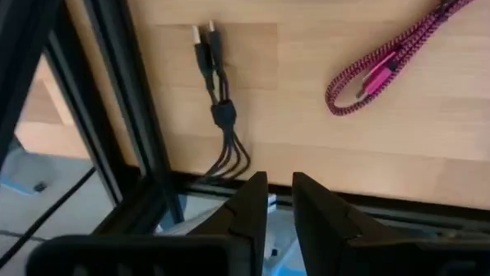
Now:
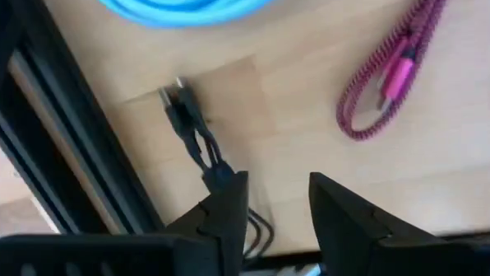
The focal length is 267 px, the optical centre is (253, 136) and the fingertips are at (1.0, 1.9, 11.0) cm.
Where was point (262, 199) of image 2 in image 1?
[249, 136]
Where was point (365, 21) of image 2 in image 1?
[375, 26]
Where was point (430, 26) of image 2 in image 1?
[414, 48]
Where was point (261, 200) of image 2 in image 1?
[248, 135]
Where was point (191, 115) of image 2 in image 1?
[213, 56]
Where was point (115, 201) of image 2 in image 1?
[129, 106]
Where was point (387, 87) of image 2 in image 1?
[368, 84]
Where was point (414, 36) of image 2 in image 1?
[400, 52]
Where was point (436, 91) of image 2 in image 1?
[402, 96]
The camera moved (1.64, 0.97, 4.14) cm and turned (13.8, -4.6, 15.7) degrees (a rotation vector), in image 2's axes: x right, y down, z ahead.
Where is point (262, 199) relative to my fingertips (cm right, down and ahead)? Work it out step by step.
Same point in image 1: (249, 136)
Lens distortion: small
Corrected for the turn = (249, 136) rotated by (-13.8, 4.6, -15.7) degrees = (280, 199)
Parallax in x = 280 - 262 = 18 px
Pixels from centre = 280 - 253 = 27 px
Depth = (focal length × move right - pixels from centre × move ahead) / parallax = (267 × 1.64 - 27 × 4.14) / 18 = (437.88 - 111.78) / 18 = 326.1 / 18 = 18.1 cm
Right of the camera = (x - centre x) × depth / focal length = (262 - 253) × 18.1 / 267 = 0.6 cm
Down from the camera = (y - centre y) × depth / focal length = (199 - 136) × 18.1 / 267 = 4.3 cm
From the fingertips = (right, down, depth) - fingertips = (0.6, 4.3, 18.1) - (1.0, 1.9, 11.0) = (-0.4, 2.4, 7.1) cm
Would closing now pinch that exact spot? no
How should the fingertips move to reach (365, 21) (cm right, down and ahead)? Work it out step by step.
Same point in image 1: (375, 26)
Lens distortion: small
Corrected for the turn = (375, 26) rotated by (-13.8, 4.6, -15.7) degrees = (366, 63)
Parallax in y = 63 - 21 = 42 px
Pixels from centre = 63 - 136 = -73 px
Depth = (focal length × move down - pixels from centre × move ahead) / parallax = (267 × 0.97 - (-73) × 4.14) / 42 = (258.99 - (-302.22)) / 42 = 561.21 / 42 = 13.4 cm
Right of the camera = (x - centre x) × depth / focal length = (365 - 253) × 13.4 / 267 = 5.6 cm
Down from the camera = (y - centre y) × depth / focal length = (21 - 136) × 13.4 / 267 = -5.8 cm
From the fingertips = (right, down, depth) - fingertips = (5.6, -5.8, 13.4) - (1.0, 1.9, 11.0) = (4.6, -7.7, 2.4) cm
Would closing now pinch that exact spot? no
